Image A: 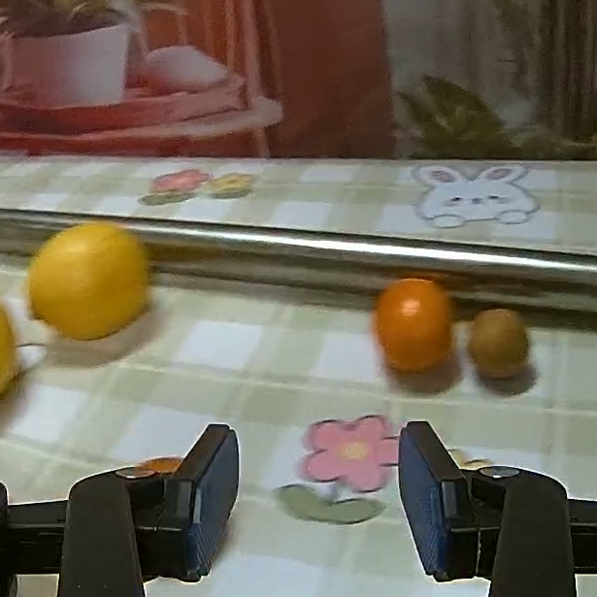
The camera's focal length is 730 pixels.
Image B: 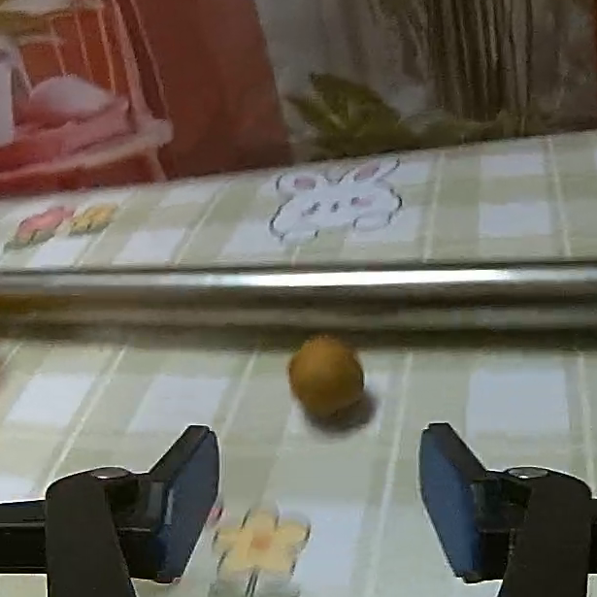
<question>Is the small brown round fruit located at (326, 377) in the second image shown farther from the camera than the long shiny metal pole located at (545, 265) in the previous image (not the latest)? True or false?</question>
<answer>False</answer>
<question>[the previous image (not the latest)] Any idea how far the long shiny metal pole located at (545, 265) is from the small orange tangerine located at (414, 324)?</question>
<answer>70 mm</answer>
